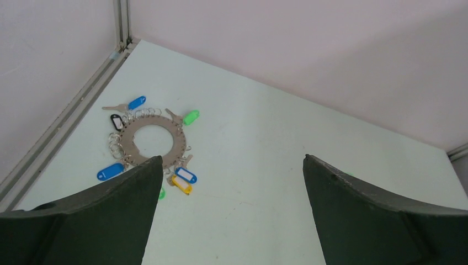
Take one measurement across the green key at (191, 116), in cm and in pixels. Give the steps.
True size ≈ 4.5 cm
Opposite edges: (184, 123), (198, 111)
Size in the image = sqrt((198 - 184)^2 + (123 - 111)^2) = 18 px
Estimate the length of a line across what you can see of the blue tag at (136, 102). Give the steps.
True size ≈ 4.4 cm
Opposite edges: (128, 107), (145, 97)
Size in the image = sqrt((145 - 128)^2 + (107 - 97)^2) = 20 px
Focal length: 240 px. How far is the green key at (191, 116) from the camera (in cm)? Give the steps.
Distance from the camera = focal length * true size / size in the image = 240 * 4.5 / 18 = 60.0 cm
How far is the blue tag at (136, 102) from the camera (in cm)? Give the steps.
Distance from the camera = focal length * true size / size in the image = 240 * 4.4 / 20 = 52.8 cm
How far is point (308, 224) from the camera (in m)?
0.518
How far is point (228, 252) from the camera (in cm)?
43.5
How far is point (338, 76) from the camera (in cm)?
68.7
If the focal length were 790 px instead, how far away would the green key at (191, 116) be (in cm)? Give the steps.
Distance from the camera = focal length * true size / size in the image = 790 * 4.5 / 18 = 197.5 cm
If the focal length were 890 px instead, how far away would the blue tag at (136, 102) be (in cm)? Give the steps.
Distance from the camera = focal length * true size / size in the image = 890 * 4.4 / 20 = 195.8 cm
